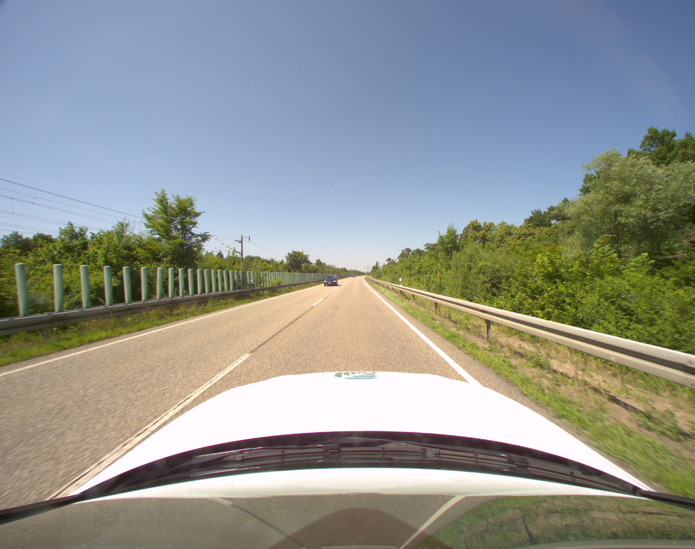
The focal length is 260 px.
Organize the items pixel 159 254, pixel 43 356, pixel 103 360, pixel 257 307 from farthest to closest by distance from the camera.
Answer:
1. pixel 159 254
2. pixel 257 307
3. pixel 43 356
4. pixel 103 360

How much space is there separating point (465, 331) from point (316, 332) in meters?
4.13

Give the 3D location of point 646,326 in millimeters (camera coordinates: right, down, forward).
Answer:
(6019, 1071, 5314)

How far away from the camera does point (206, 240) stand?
55.2 ft

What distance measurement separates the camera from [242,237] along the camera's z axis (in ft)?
154

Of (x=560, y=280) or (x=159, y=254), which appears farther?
(x=159, y=254)

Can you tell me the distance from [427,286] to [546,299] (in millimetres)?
11661

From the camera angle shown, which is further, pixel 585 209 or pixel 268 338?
pixel 585 209

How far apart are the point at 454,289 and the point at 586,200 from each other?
7.94m

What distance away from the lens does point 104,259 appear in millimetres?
11608

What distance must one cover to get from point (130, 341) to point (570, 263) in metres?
12.9

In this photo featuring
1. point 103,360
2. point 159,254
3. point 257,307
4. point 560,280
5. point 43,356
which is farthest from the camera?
point 159,254

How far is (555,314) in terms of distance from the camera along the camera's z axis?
7747 millimetres

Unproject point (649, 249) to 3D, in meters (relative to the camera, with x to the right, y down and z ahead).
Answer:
(14.63, -1.16, 12.80)

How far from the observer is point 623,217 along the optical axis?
12.3 meters

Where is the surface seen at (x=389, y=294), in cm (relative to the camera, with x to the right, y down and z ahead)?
(261, 146, 1817)

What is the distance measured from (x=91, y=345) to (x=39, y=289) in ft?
28.2

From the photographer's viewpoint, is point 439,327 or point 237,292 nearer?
point 439,327

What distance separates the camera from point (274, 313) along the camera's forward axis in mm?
10607

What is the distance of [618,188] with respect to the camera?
41.0 ft

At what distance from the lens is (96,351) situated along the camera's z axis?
549 centimetres

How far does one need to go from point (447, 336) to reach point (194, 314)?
31.9 feet

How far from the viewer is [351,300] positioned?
15.3m
